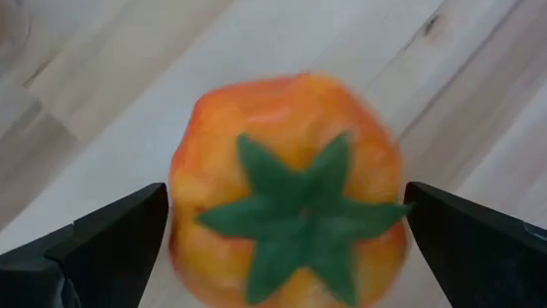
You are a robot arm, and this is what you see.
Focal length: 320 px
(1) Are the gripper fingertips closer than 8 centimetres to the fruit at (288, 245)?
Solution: yes
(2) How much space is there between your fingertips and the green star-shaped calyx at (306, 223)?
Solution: 0.034 metres
